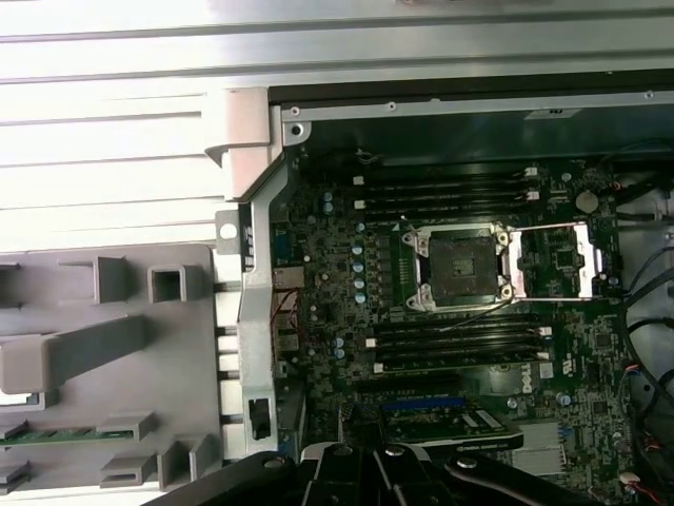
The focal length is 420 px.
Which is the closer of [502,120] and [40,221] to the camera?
[502,120]

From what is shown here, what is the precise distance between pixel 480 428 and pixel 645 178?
0.923 ft

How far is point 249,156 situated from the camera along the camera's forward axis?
0.214 metres

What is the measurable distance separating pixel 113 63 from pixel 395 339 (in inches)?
14.13

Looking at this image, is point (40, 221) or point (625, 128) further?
point (40, 221)

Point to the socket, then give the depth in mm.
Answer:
(460, 269), 362 mm

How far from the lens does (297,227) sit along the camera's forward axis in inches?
14.22

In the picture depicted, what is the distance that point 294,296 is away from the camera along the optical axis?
33.0 cm

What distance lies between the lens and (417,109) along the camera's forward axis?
0.215 m

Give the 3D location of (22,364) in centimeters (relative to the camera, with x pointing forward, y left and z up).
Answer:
(23.0, 17.4, -5.9)

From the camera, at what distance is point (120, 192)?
1.244ft

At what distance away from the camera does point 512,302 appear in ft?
1.189

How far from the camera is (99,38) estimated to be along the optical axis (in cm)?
38.3

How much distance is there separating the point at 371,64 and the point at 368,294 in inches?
8.42

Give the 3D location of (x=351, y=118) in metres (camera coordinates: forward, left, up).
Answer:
(0.214, -0.008, 0.071)

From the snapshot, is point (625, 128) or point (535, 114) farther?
point (625, 128)

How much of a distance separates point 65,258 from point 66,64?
18.0cm

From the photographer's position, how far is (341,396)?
0.358 metres
